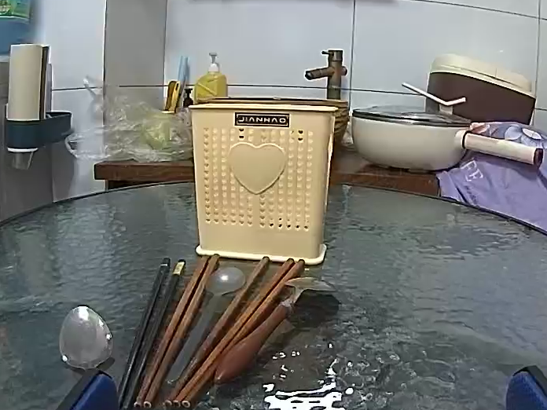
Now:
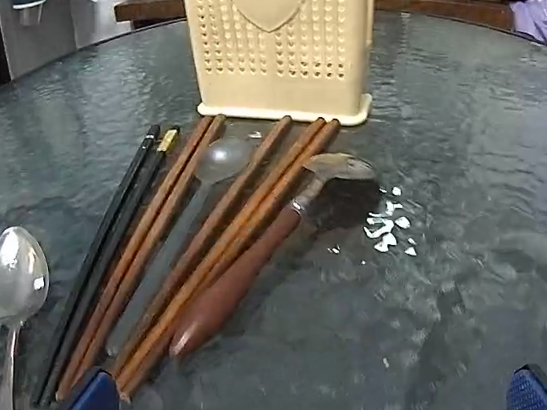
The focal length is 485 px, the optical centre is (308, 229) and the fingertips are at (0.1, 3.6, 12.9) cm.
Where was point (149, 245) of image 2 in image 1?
[184, 328]
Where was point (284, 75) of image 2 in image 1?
[265, 227]
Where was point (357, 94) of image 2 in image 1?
[316, 243]
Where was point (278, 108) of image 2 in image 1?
[258, 252]
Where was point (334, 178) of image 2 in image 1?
[308, 290]
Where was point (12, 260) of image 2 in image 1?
[89, 325]
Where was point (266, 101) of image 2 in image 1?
[250, 246]
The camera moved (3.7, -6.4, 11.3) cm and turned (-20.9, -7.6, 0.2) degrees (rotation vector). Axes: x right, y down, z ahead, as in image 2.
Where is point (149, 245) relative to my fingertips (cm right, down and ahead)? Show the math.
In image 1: (184, 328)
Lens distortion: small
With the camera's turn undone = (184, 328) rotated by (20.9, 7.6, -0.2) degrees = (252, 149)
Disparity in x = 252 - 149 = 103 px
Pixels from centre = 252 - 308 = -56 px
Depth = (focal length · move right - pixels from centre · move ahead) / disparity = (485 · 3.7 - (-56) · 11.3) / 103 = (1794.5 - (-632.8)) / 103 = 2427.3 / 103 = 23.6 cm
Right of the camera ≈ -8.0 cm
Down from the camera ≈ 0.8 cm
Offset = (right, down, depth) - fingertips = (-8.0, 0.8, 23.6) - (0.1, 3.6, 12.9) = (-8.1, -2.8, 10.7) cm
Between the fingers? no
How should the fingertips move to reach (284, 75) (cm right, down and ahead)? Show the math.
In image 1: (265, 227)
Lens distortion: small
With the camera's turn undone = (265, 227) rotated by (20.9, 7.6, -0.2) degrees = (329, 42)
Disparity in x = 329 - 284 = 45 px
Pixels from centre = 329 - 308 = 21 px
Depth = (focal length · move right - pixels from centre · move ahead) / disparity = (485 · 3.7 - 21 · 11.3) / 45 = (1794.5 - 237.3) / 45 = 1557.2 / 45 = 34.6 cm
Right of the camera ≈ -1.7 cm
Down from the camera ≈ -11.4 cm
Offset = (right, down, depth) - fingertips = (-1.7, -11.4, 34.6) - (0.1, 3.6, 12.9) = (-1.8, -15.0, 21.7) cm
Between the fingers? no
